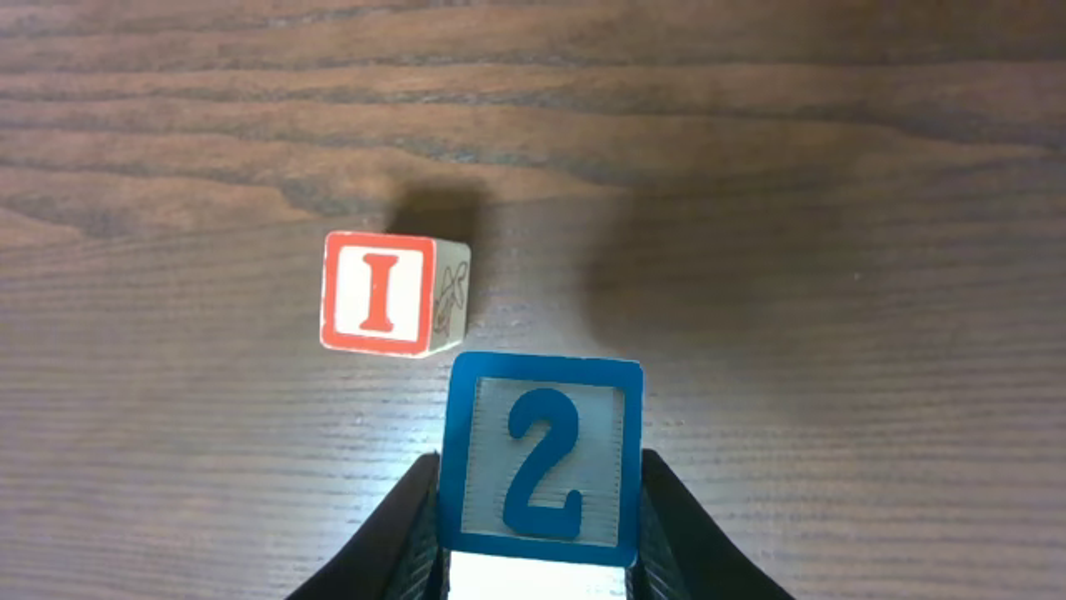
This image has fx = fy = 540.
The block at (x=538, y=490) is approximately 2.9 cm in width.
